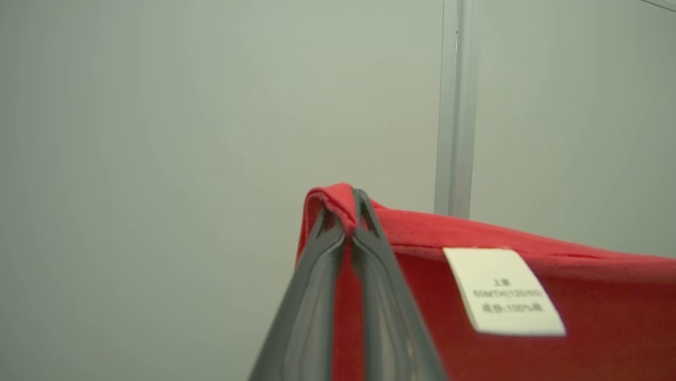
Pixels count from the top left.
Of pixel (218,376) and pixel (536,146), nearest the camera position is pixel (218,376).
Of pixel (243,170) and pixel (476,75), nearest the camera position is pixel (243,170).
Taking depth into account, pixel (536,146) and pixel (476,75) are seven inches apart.
